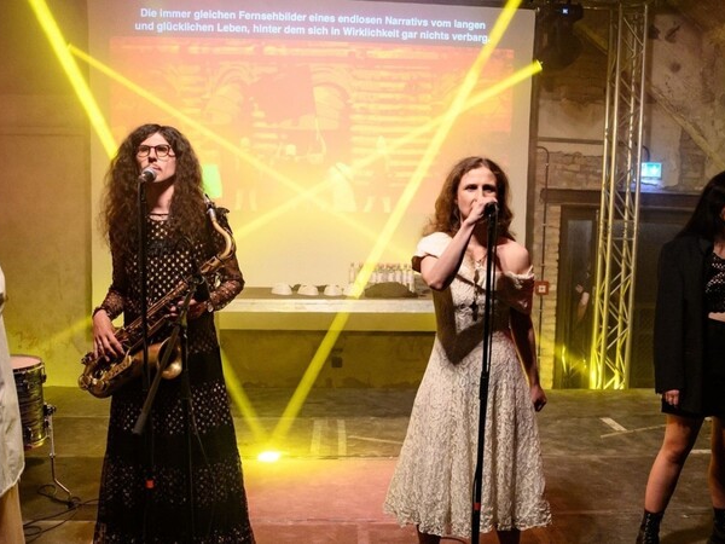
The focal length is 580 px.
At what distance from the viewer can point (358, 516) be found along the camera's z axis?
10.4ft

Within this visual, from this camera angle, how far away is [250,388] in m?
5.79

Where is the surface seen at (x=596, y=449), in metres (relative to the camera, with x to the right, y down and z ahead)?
(1.67, 1.27, 4.28)

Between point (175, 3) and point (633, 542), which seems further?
point (175, 3)

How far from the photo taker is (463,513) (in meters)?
2.07

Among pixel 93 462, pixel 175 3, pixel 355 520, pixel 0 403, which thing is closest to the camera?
pixel 0 403

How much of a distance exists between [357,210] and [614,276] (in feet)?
8.80

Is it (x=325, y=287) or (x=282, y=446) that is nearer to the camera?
(x=282, y=446)

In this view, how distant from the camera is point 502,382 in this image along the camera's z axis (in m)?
2.11

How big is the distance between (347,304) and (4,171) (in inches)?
139

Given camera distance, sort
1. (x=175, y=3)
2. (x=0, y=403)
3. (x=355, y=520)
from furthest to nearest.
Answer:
(x=175, y=3) > (x=355, y=520) > (x=0, y=403)

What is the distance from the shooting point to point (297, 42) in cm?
531

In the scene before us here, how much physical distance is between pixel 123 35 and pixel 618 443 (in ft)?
17.5

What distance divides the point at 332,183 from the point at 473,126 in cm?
143

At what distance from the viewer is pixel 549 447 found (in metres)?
4.29

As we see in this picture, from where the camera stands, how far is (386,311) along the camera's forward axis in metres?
4.99

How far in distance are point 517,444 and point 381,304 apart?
9.49 ft

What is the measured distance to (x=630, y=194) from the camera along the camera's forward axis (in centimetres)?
587

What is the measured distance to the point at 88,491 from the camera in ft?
11.2

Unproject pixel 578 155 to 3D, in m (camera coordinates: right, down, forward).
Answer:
(2.18, -1.18, 6.03)

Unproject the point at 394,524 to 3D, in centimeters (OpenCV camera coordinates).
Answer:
(17, 134, 311)

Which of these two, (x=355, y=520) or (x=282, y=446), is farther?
(x=282, y=446)

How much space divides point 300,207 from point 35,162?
256 centimetres
